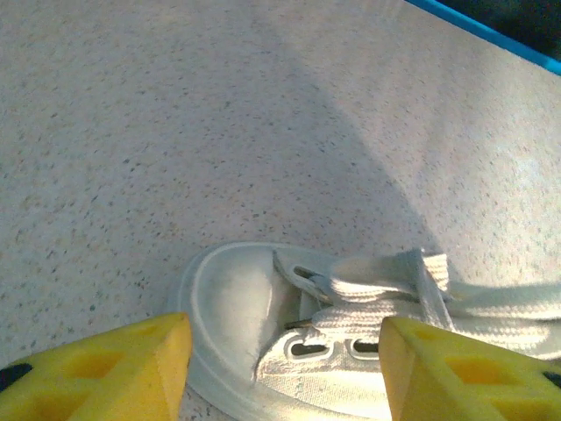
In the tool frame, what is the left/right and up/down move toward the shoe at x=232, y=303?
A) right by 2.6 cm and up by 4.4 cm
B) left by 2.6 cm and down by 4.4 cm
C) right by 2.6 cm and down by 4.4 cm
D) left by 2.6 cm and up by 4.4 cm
B
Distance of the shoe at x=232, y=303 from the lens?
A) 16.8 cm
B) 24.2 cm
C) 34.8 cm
A
